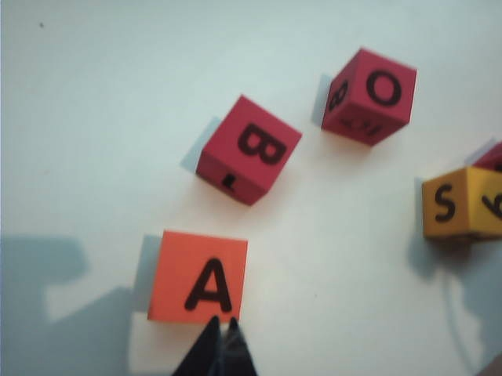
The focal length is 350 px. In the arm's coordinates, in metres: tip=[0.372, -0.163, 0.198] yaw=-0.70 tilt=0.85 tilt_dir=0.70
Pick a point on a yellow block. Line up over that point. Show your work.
Yellow block: at (460, 200)
Spot straight below the gripper: (201, 319)
Error right in the image: about 0.189 m
Error up in the image: about 0.089 m
Image right, in the arm's axes = (cos(yaw), sin(yaw)) = (cos(-0.70), sin(-0.70)) = (0.765, -0.644)
Image up, in the arm's axes = (-sin(yaw), cos(yaw)) = (0.644, 0.765)
Move = error right * image right + error up * image up = 0.189 * (0.765, -0.644) + 0.089 * (0.644, 0.765) = (0.202, -0.054) m
Target = tip + move = (0.372, -0.163) + (0.202, -0.054) = (0.574, -0.217) m
Length of the move = sqrt(0.202^2 + (-0.054)^2) = 0.209 m
Lined up already (within 0.02 m)? 0.209 >= 0.02, so no
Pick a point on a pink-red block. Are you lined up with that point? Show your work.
Pink-red block: at (490, 160)
Spot straight below the gripper: (201, 319)
Error right in the image: about 0.245 m
Error up in the image: about 0.136 m
Image right, in the arm's axes = (cos(yaw), sin(yaw)) = (cos(-0.70), sin(-0.70)) = (0.765, -0.644)
Image up, in the arm's axes = (-sin(yaw), cos(yaw)) = (0.644, 0.765)
Move = error right * image right + error up * image up = 0.245 * (0.765, -0.644) + 0.136 * (0.644, 0.765) = (0.275, -0.054) m
Target = tip + move = (0.372, -0.163) + (0.275, -0.054) = (0.647, -0.217) m
Length of the move = sqrt(0.275^2 + (-0.054)^2) = 0.280 m
Lined up (within 0.02 m)? 0.280 >= 0.02, so no
